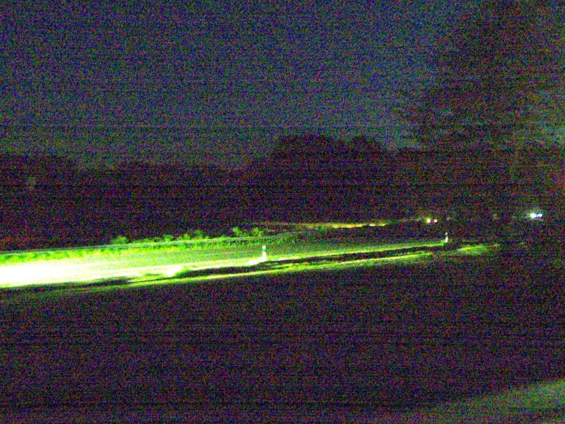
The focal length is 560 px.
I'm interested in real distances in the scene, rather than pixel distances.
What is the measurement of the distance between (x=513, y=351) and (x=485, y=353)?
613mm

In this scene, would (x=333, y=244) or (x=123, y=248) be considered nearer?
(x=123, y=248)

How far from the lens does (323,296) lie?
24238 mm

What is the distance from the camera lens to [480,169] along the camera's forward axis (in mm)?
22382

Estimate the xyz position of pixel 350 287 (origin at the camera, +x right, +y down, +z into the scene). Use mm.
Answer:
(3160, 3449, 27092)

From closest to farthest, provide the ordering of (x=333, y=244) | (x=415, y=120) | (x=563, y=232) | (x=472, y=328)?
1. (x=472, y=328)
2. (x=563, y=232)
3. (x=415, y=120)
4. (x=333, y=244)

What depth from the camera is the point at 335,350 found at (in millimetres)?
12851

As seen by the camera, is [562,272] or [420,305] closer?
[562,272]

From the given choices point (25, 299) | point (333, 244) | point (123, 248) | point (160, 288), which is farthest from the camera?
point (333, 244)

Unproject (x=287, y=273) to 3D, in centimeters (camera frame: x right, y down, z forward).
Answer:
(22, 349, 3307)

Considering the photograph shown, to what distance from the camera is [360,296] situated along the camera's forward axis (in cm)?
2380

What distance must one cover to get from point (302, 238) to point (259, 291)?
34518 millimetres

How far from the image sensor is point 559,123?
21.9 metres

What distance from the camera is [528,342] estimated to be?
1212 centimetres

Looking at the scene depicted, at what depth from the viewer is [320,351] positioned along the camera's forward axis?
1281 centimetres

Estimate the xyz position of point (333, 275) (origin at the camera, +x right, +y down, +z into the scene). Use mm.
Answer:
(2778, 3418, 31564)

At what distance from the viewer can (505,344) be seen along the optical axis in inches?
479

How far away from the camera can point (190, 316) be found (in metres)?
19.4

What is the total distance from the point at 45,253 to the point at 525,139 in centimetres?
3332

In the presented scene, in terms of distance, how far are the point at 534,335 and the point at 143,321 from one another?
11880mm

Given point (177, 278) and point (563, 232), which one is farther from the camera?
point (177, 278)

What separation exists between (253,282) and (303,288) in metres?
3.33

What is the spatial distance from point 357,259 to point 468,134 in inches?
890
